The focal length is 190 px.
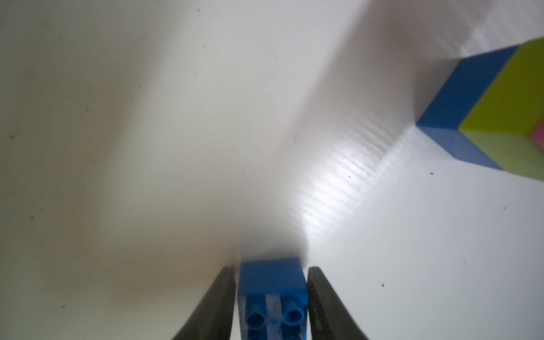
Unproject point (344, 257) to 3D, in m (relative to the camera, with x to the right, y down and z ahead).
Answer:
(0.040, 0.045, 0.103)

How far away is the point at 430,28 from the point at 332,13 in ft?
0.132

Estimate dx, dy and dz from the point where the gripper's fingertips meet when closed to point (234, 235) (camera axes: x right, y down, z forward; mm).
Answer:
(-18, -19, -1)

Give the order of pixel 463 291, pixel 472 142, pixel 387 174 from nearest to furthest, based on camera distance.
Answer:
pixel 472 142 → pixel 387 174 → pixel 463 291

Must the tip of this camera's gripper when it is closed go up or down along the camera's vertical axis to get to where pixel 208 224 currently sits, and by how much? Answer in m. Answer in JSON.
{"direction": "up", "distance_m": 0.025}

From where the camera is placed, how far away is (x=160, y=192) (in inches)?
3.35

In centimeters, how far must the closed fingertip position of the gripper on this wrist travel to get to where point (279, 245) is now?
1.4

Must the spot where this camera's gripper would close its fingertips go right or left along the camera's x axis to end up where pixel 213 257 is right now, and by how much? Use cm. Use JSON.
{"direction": "left", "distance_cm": 2.9}

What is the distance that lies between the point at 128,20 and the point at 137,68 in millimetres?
15

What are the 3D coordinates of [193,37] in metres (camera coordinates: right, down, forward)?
(-0.028, -0.045, 0.069)

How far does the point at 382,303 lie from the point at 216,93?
0.142 m

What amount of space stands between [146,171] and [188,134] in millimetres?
24

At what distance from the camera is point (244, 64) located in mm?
73

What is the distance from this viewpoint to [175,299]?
102 millimetres

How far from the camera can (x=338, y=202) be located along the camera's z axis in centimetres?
9.3

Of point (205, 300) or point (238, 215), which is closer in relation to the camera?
point (205, 300)

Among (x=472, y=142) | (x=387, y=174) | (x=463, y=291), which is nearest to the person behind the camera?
(x=472, y=142)

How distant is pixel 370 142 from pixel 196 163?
3.06 inches

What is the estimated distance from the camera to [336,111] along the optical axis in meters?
0.080

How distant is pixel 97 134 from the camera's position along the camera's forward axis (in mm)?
76

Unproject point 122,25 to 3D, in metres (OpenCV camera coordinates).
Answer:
(-0.053, -0.047, 0.067)

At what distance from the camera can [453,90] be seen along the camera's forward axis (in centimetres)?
7.7

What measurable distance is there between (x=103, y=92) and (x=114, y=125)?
1.2 centimetres

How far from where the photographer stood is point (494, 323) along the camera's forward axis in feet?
0.417

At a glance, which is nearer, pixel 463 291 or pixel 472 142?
pixel 472 142

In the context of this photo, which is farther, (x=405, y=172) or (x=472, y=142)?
(x=405, y=172)

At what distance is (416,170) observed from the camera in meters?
0.091
